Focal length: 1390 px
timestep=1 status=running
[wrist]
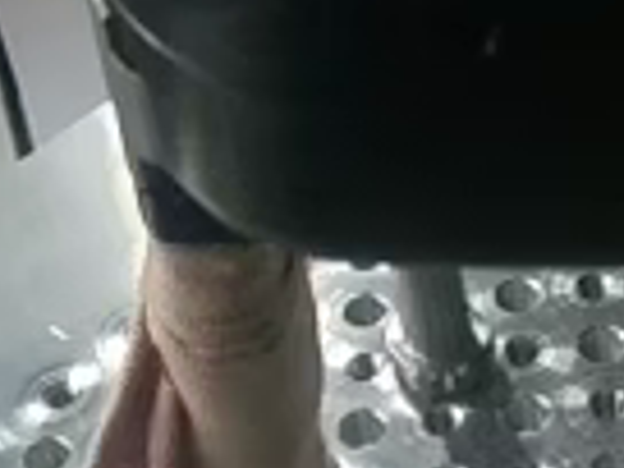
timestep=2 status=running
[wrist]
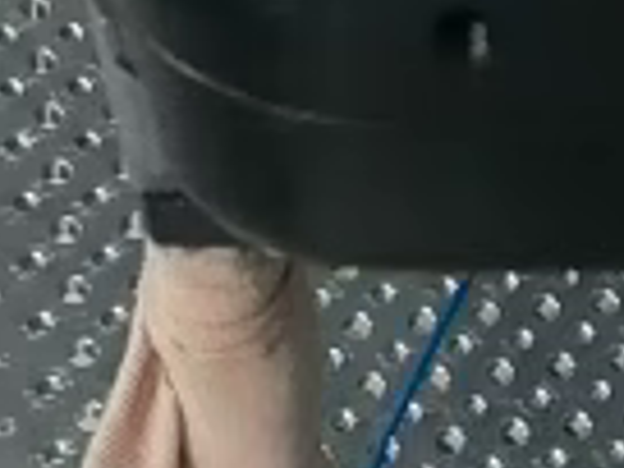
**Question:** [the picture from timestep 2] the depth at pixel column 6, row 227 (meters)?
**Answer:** Approximately 0.417 m

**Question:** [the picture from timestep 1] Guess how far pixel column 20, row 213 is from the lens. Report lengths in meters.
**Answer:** Approximately 0.294 m

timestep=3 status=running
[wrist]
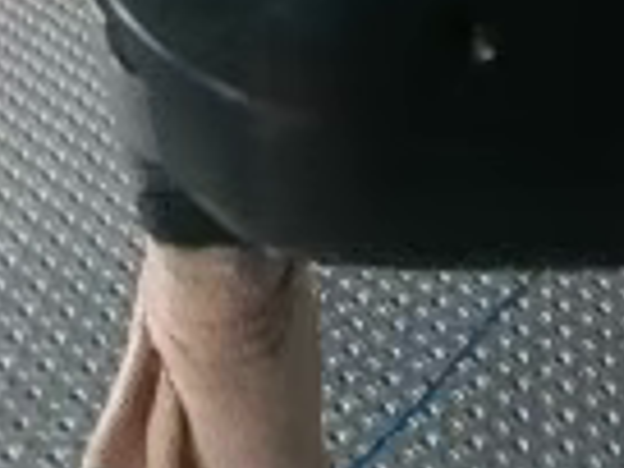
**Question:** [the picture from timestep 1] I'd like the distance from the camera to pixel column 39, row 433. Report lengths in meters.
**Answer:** Approximately 0.248 m

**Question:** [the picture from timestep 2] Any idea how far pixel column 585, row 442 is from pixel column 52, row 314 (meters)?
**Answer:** Approximately 0.158 m

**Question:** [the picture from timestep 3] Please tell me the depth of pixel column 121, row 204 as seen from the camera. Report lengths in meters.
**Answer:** Approximately 0.765 m

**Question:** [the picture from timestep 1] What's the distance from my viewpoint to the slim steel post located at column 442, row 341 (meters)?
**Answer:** Approximately 0.231 m

